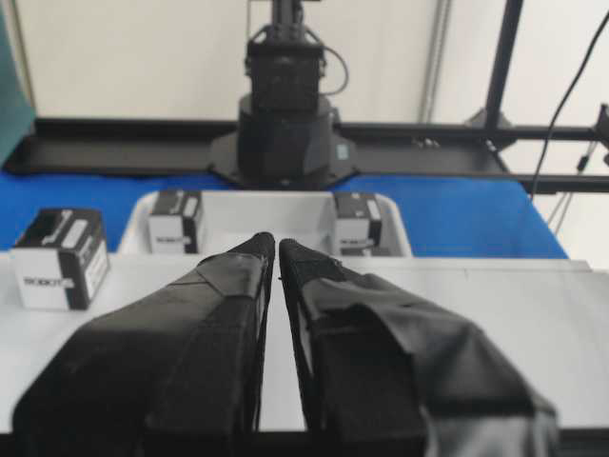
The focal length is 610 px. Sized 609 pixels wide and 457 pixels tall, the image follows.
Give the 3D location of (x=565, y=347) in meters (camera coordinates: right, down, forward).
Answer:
(0.195, 0.088, 0.434)

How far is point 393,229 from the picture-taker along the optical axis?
0.630 m

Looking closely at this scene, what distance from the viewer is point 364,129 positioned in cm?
90.7

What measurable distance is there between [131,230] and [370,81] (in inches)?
40.95

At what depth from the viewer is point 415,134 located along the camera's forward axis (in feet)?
2.978

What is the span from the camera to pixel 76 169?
77.8 centimetres

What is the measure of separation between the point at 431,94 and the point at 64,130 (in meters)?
0.940

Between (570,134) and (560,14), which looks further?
(560,14)

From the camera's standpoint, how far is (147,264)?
0.508 meters

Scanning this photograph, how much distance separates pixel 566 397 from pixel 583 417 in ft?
0.056

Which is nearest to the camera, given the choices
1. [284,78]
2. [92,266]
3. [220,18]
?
[92,266]

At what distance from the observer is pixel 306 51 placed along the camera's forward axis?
27.86 inches

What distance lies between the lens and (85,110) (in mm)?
1537

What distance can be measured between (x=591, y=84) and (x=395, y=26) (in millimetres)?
553

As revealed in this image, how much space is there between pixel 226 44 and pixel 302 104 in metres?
0.800

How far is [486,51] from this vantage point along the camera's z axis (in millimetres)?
1484

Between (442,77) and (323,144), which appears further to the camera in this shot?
(442,77)

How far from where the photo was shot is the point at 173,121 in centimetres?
91.4

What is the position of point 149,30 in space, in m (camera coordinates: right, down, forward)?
(-0.345, -0.462, 1.444)

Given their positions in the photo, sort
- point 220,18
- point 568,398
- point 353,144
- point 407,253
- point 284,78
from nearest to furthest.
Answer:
1. point 568,398
2. point 407,253
3. point 284,78
4. point 353,144
5. point 220,18

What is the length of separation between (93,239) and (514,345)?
319 millimetres

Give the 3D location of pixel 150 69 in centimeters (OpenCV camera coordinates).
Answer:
(-35.3, -38.2, 148.7)

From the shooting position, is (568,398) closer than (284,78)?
Yes
